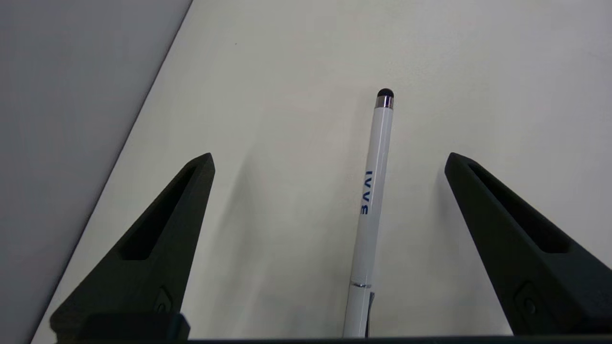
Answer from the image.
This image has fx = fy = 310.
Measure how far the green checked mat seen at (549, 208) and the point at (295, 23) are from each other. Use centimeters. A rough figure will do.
No green checked mat visible

Does this frame include the bare white tabletop?
Yes

Point to the pen.
(375, 191)

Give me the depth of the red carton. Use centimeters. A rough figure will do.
No red carton in this image

